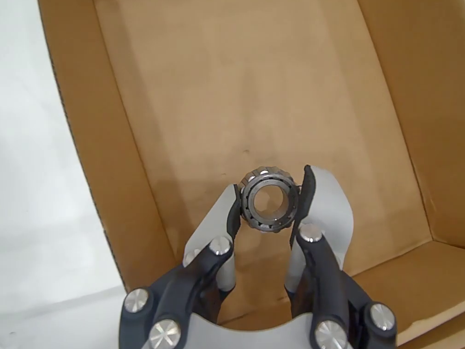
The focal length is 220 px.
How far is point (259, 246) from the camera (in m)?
0.165
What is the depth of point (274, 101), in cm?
16.5
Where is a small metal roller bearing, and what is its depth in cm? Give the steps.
Pixel: (259, 178)
Edges: (267, 167), (270, 232)
Size in pixels = sqrt((270 - 267)**2 + (232 - 167)**2) = 65 px
Actual size ~ 3.6 cm
Depth = focal length * actual size / size in pixels = 220 * 3.6 / 65 = 12.2 cm
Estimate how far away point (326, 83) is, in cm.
16.7
